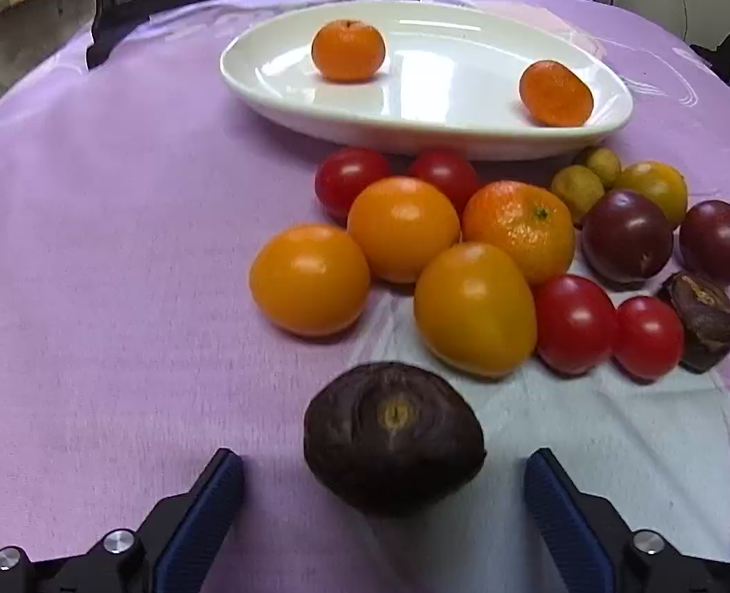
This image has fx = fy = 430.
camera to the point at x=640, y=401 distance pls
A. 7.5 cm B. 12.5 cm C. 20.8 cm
B

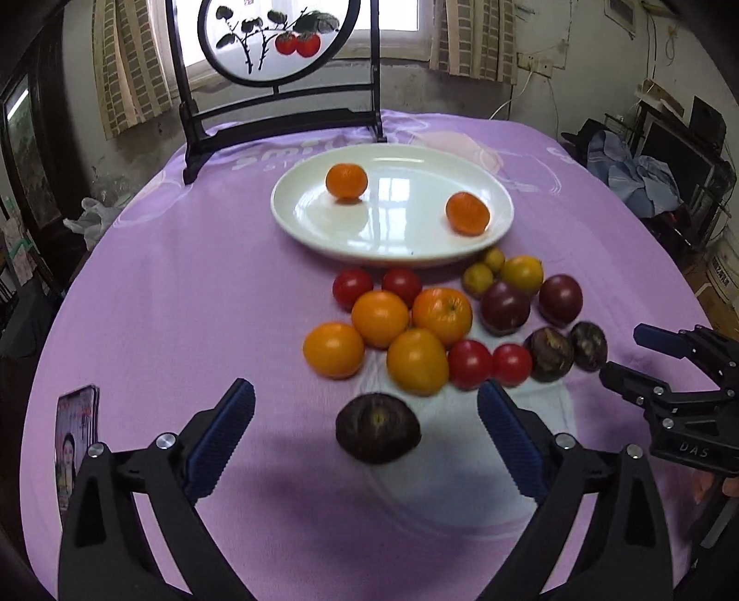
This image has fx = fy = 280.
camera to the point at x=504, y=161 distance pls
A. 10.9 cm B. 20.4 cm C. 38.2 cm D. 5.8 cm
C

